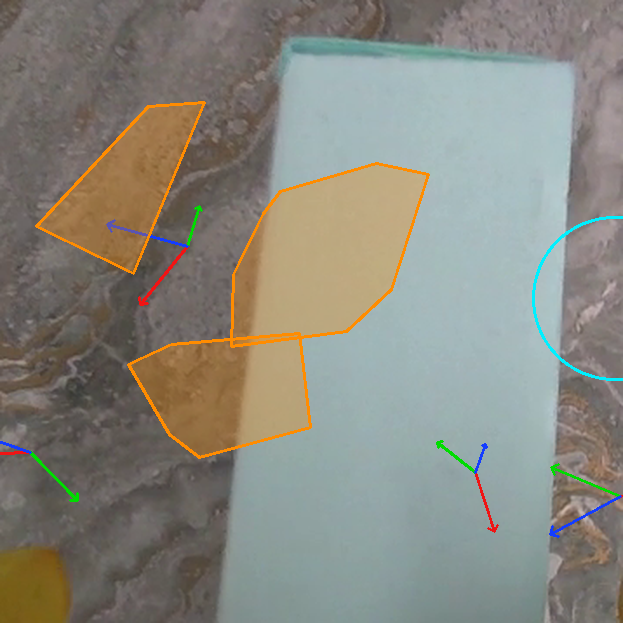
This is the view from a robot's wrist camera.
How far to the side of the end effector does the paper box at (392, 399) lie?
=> 0.6 cm to the right
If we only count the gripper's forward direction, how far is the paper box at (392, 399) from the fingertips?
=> 0.6 cm
